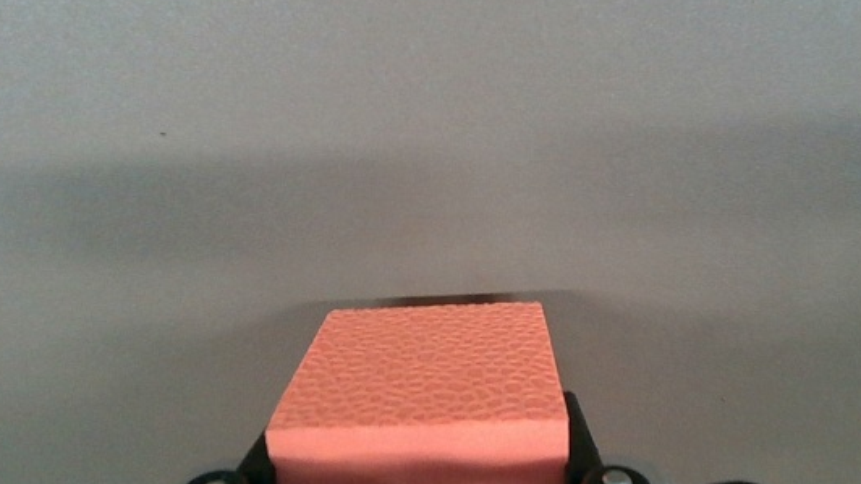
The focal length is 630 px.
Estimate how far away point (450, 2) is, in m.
0.174
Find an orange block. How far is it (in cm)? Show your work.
Pixel: (416, 436)
Endpoints: (267, 438), (567, 438)
Apparent span = 567 - 267 = 300 px
Physical span: about 5.8 cm
Distance = focal length * physical span / apparent span = 630 * 5.8 / 300 = 12.2 cm
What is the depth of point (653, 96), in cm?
17.9
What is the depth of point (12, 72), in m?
0.179
